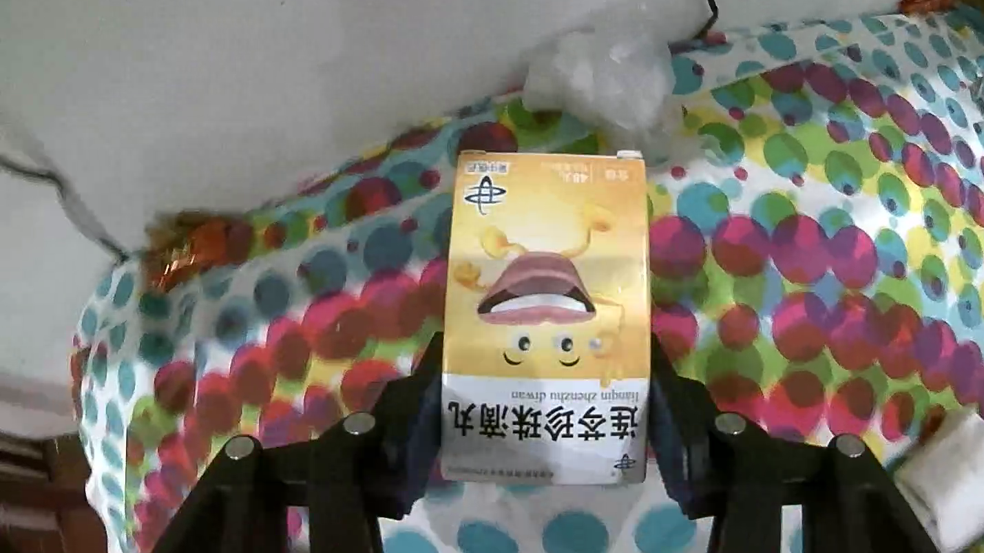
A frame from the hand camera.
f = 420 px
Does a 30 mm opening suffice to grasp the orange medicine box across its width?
no
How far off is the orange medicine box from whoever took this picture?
103 mm
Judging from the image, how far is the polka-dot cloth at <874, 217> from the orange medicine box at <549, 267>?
165 mm
